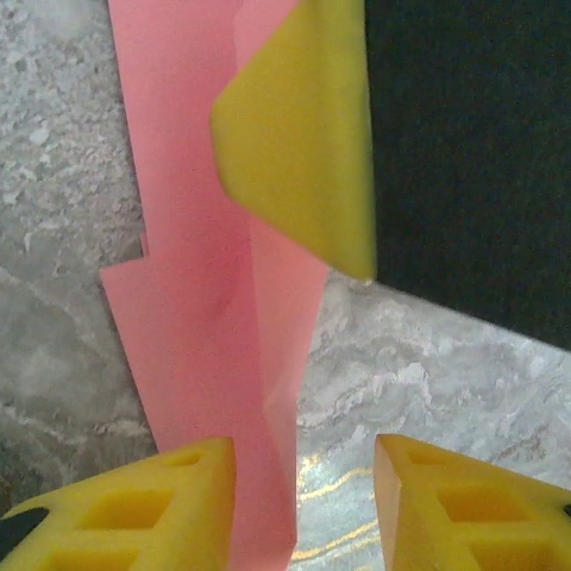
How much does the wrist need to advance for the fingertips to be even with the paper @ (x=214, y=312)? Report lengths in cm. Format: JSON
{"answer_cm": 2.9}
What left-right and up-down translation of the end effector aligns it with the paper, leaving depth alone? Report lengths in cm. Format: JSON Use signs: + is right and up.
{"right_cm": -2.1, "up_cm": 1.8}
